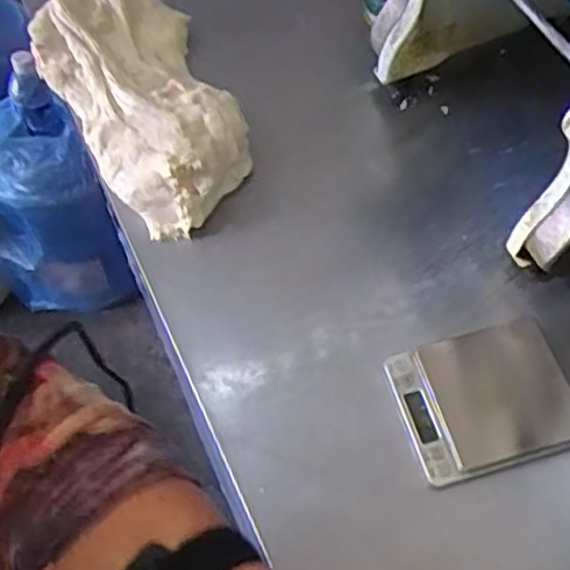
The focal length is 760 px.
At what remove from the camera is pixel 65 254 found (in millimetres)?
1325

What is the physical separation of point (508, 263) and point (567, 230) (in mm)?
76

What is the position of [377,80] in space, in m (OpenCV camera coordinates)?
(0.089, -0.196, 0.737)

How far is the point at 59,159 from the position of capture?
116.7cm

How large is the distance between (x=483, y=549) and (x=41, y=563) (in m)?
0.334

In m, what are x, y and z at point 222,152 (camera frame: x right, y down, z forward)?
(-0.052, -0.111, 0.645)

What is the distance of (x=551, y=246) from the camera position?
580 mm

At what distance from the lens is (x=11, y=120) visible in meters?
1.177

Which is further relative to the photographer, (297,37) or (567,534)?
(297,37)

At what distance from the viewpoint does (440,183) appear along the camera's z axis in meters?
0.692

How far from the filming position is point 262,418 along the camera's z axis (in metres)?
0.569

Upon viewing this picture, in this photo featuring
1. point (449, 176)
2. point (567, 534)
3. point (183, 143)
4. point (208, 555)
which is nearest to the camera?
point (208, 555)

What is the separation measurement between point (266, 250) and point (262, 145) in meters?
0.106

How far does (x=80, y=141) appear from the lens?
1.155 meters

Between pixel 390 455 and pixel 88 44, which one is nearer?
pixel 390 455

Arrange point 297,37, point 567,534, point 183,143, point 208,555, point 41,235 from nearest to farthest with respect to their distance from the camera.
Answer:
point 208,555
point 567,534
point 183,143
point 297,37
point 41,235

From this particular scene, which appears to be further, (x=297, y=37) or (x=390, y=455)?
(x=297, y=37)

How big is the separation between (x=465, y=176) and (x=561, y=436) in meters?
0.260

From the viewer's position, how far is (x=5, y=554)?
297 mm

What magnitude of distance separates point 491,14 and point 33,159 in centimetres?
74.5

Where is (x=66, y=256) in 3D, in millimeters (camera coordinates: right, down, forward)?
(-379, -49, 1330)

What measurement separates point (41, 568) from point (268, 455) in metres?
0.274

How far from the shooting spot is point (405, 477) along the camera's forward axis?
1.781 feet
